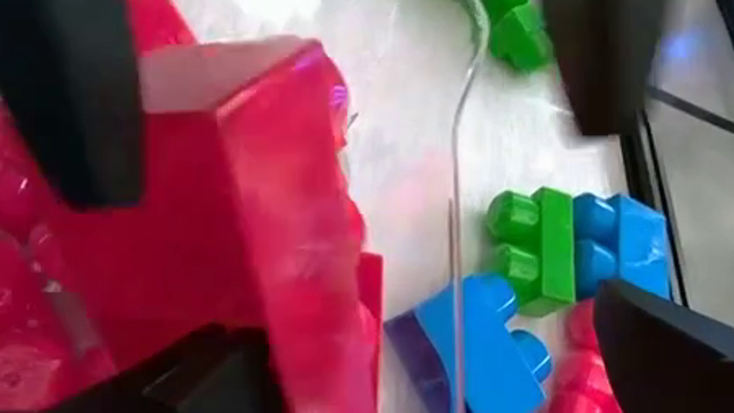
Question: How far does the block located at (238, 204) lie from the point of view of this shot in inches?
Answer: Approx. 2.9 in.

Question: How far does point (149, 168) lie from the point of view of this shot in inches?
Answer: Approx. 2.8 in.

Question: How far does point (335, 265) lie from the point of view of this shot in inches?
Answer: Approx. 4.2 in.

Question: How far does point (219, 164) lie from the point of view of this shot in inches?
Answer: Approx. 2.8 in.

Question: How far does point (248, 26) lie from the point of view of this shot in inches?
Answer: Approx. 11.5 in.

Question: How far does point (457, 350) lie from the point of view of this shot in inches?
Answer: Approx. 8.8 in.

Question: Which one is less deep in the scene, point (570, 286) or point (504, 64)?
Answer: Point (570, 286).

